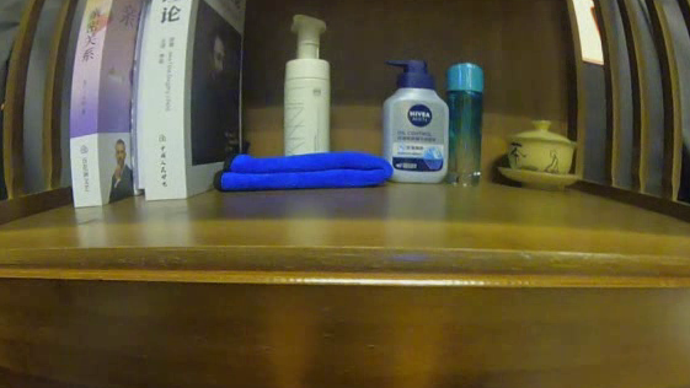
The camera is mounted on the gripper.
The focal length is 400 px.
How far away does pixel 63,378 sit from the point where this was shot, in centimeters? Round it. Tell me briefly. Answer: 12 cm or so.
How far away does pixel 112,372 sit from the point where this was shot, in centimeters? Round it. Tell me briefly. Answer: 12 cm or so.
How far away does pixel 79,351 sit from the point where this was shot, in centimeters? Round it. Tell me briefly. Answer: 12 cm or so.
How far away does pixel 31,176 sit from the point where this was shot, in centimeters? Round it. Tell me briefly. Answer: 26 cm or so.
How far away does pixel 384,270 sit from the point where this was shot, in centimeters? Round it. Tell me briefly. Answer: 12 cm or so.
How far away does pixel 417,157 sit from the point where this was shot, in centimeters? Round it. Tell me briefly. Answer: 36 cm or so.
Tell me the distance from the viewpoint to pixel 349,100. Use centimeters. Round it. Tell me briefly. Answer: Somewhere near 47 cm.
